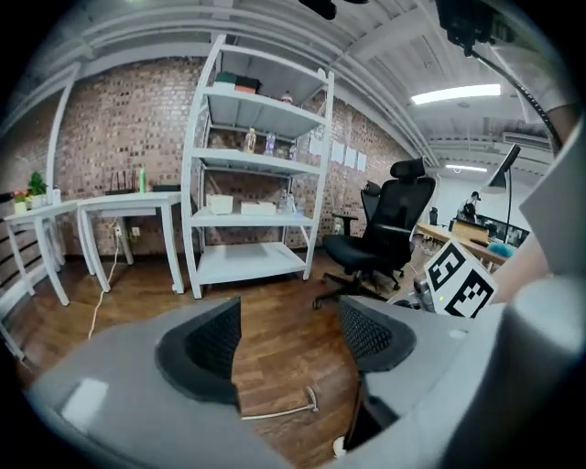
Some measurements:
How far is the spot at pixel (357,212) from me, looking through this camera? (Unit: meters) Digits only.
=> 2.320
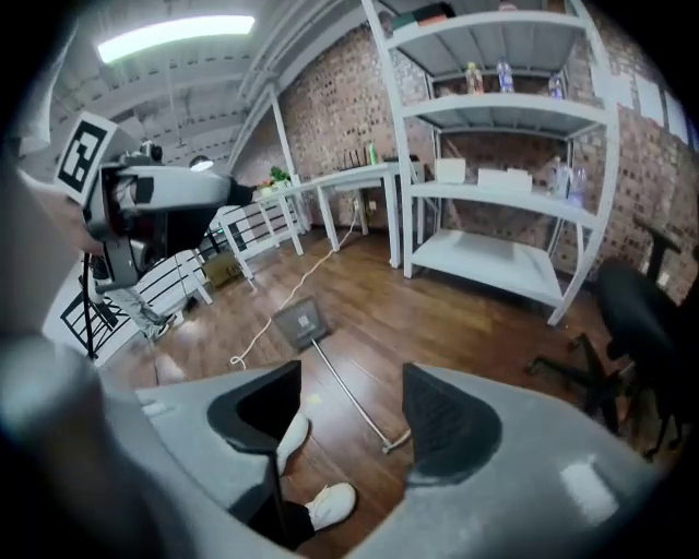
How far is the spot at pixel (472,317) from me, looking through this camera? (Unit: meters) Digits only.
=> 0.752
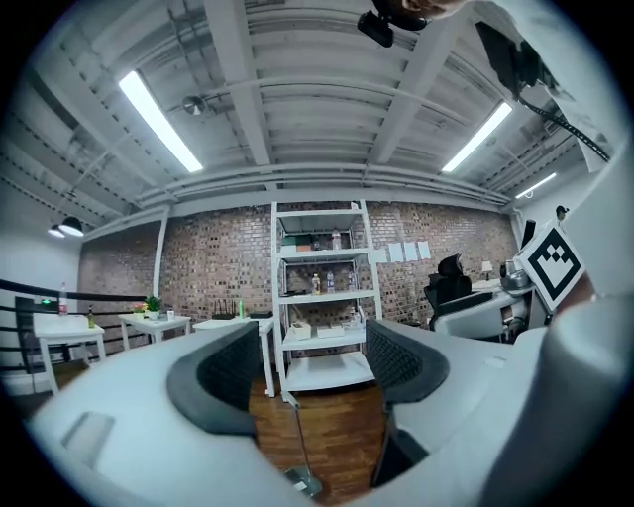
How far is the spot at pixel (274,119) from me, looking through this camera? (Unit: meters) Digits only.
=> 1.385
